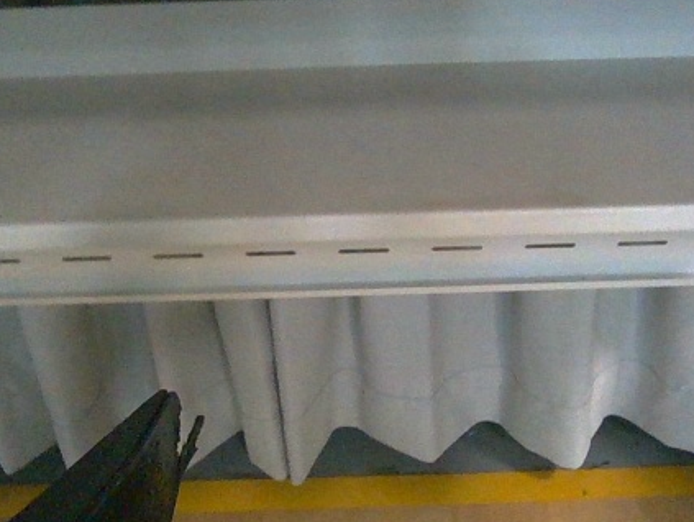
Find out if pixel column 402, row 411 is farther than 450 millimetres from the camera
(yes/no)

yes

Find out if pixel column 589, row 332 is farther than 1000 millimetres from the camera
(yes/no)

no

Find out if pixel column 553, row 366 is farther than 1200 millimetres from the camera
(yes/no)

no

